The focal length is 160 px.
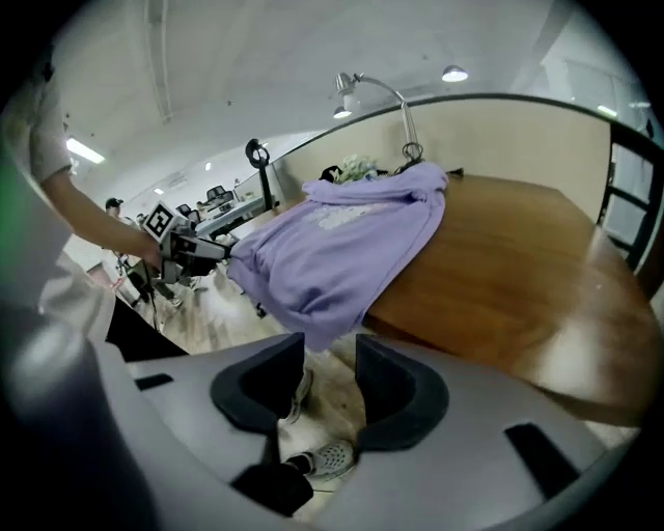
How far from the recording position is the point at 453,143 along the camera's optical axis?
0.359 metres

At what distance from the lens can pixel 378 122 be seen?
1.595 feet

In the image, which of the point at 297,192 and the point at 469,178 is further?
the point at 297,192

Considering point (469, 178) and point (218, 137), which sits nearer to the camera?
point (469, 178)

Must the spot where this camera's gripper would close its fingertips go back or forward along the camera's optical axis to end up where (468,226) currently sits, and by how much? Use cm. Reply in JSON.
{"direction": "forward", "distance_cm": 6.1}

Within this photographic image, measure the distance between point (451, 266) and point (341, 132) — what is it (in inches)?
30.48

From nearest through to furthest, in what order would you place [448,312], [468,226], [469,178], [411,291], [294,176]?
[448,312] → [411,291] → [468,226] → [469,178] → [294,176]

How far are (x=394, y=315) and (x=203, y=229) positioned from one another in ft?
5.062

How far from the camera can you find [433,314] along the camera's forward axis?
0.320ft

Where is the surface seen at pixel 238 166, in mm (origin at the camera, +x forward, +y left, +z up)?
(3668, 2635, 2630)

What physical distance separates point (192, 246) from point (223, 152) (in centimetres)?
487.8

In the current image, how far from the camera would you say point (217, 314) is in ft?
4.285

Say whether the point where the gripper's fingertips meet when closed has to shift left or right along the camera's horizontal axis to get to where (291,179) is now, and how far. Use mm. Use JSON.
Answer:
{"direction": "left", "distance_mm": 298}

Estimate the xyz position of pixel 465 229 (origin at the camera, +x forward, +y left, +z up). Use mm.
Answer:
(164, -172, 38)

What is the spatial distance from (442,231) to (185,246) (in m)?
0.419

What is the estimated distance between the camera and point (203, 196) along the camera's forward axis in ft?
11.315

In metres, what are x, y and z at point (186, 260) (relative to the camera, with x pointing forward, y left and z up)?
(0.247, 0.290, -0.003)

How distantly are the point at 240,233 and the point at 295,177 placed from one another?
771mm

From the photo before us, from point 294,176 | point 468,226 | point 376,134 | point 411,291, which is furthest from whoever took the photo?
point 294,176

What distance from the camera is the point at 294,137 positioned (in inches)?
156.48

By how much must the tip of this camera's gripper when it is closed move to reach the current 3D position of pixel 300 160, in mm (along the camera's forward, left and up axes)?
(797, 193, 693)

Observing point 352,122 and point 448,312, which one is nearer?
point 448,312

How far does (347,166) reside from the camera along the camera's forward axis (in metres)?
0.551

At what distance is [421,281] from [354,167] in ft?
1.762

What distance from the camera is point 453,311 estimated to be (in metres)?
0.093

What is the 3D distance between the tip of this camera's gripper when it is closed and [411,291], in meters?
0.079

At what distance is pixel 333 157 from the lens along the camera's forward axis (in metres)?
0.726
